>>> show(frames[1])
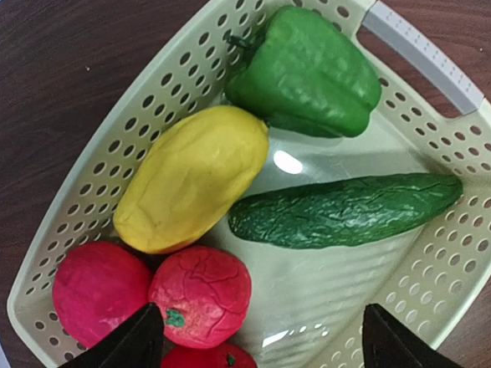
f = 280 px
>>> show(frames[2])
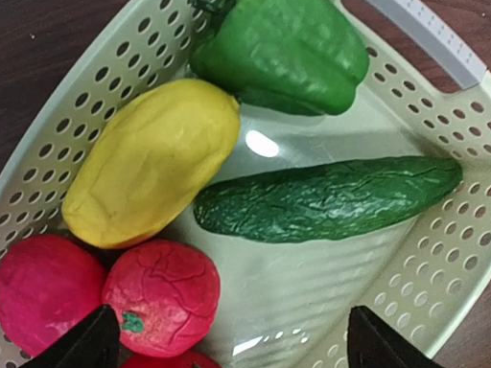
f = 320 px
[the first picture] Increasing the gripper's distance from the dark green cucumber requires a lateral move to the left.
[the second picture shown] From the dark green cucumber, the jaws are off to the left as seen in the photo.
